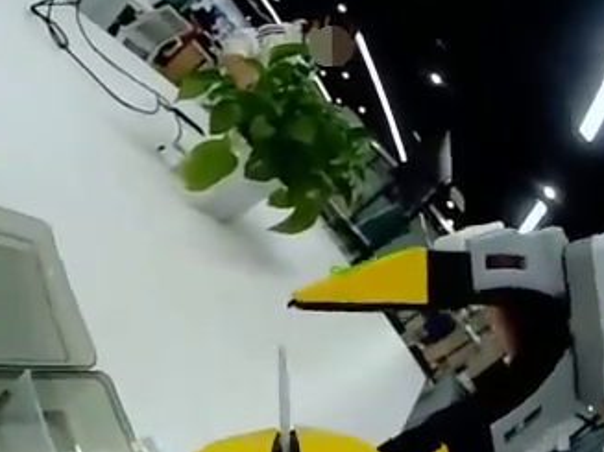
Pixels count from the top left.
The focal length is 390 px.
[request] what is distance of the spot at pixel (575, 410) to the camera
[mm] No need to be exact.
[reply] about 137 mm
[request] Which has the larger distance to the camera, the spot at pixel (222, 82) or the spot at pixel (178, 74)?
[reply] the spot at pixel (178, 74)
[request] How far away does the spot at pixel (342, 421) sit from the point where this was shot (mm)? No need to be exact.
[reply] about 512 mm
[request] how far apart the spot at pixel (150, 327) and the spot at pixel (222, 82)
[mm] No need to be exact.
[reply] about 423 mm
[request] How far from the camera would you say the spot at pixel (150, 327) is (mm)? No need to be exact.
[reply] about 311 mm
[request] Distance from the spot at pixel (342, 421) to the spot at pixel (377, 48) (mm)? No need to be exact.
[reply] about 5265 mm
